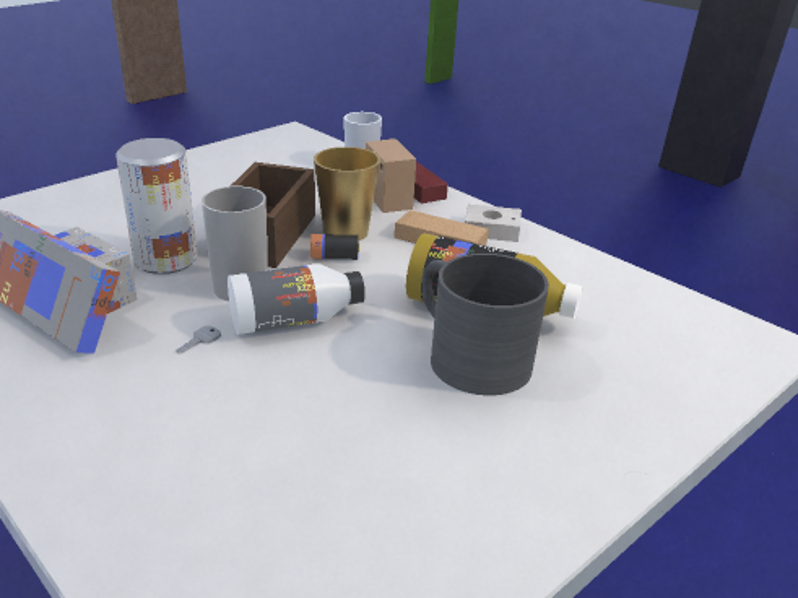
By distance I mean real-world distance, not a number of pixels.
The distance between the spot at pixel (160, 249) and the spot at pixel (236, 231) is 11.0 cm.
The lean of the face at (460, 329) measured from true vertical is 0 deg.
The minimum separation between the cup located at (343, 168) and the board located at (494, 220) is 10.4 cm.
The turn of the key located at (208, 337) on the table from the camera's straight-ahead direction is 35 deg.
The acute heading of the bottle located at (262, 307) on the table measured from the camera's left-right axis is 20 deg.
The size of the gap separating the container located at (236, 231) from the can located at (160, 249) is 3.8 cm.
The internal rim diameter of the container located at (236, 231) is 5.5 cm.
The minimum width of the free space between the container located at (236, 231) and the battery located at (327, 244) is 5.8 cm.
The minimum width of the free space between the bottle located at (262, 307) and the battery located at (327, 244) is 7.9 cm.
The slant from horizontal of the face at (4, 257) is 58 deg.
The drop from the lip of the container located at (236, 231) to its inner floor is 9.1 cm.
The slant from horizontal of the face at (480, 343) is 90 deg.
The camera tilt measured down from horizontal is 31 deg.
